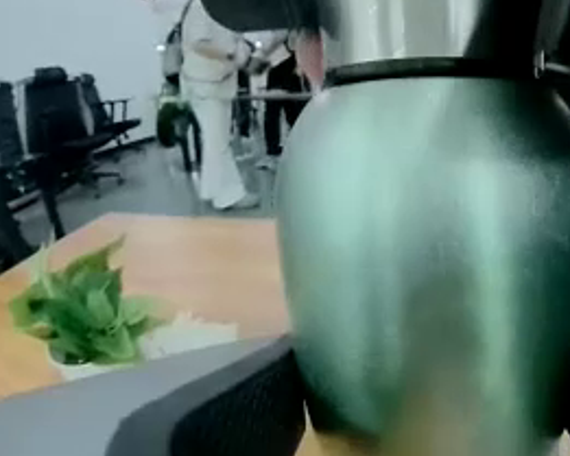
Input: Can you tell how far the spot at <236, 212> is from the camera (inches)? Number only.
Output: 92.0
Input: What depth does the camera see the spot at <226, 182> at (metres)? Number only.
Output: 2.305
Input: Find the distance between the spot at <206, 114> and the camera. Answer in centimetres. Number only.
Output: 196.8
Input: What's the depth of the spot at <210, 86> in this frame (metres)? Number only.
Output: 1.829
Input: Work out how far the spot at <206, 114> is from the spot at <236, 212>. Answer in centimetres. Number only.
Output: 67.2
